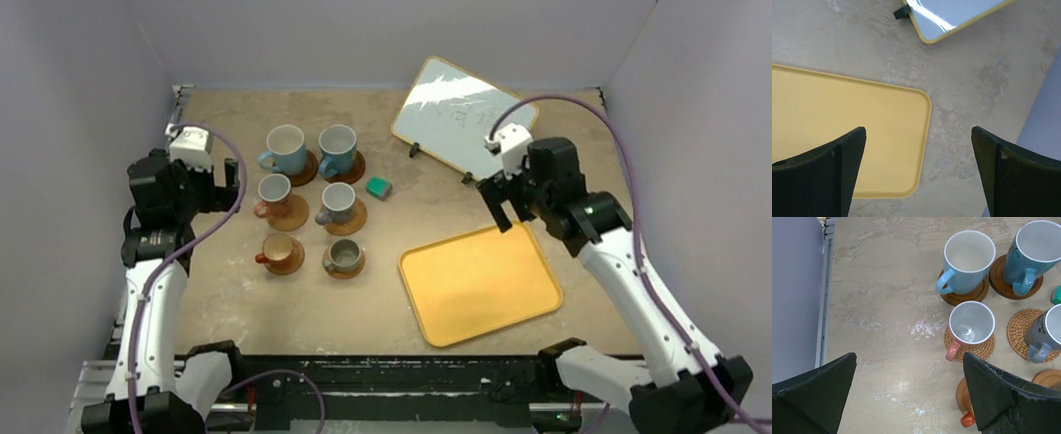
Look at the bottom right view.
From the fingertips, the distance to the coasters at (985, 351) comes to 24 centimetres.
